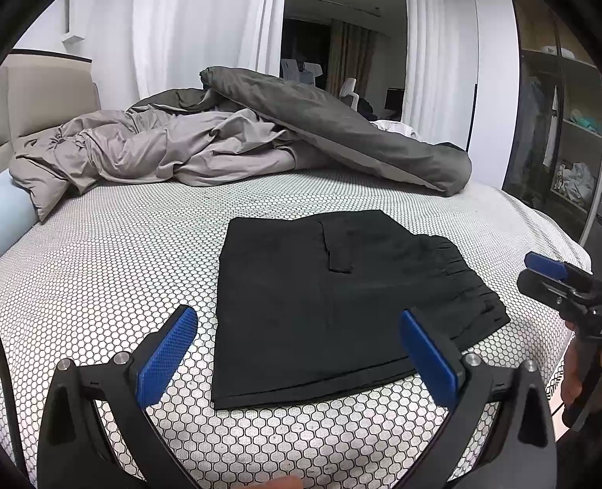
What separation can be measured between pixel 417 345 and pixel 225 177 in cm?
71.9

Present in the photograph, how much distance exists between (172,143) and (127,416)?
0.826m

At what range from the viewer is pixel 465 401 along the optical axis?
0.151 ft

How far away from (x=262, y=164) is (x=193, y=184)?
9.21 inches

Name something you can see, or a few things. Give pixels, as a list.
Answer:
- honeycomb-patterned mattress [109,266]
- crumpled grey duvet [226,141]

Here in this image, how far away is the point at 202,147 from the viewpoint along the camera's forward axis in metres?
0.702

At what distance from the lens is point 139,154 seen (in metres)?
0.639

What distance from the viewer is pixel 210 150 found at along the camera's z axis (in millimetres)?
693

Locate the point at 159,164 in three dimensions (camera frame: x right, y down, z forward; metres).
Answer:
(-0.475, -0.269, 0.671)

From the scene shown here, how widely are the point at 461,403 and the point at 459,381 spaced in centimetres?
1.3

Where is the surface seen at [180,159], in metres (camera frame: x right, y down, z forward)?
(-0.396, -0.282, 0.682)

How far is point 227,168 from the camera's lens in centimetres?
69.6

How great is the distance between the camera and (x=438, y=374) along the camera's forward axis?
0.224 feet

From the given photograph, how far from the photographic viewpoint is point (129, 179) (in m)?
0.661

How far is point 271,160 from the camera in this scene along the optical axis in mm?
755
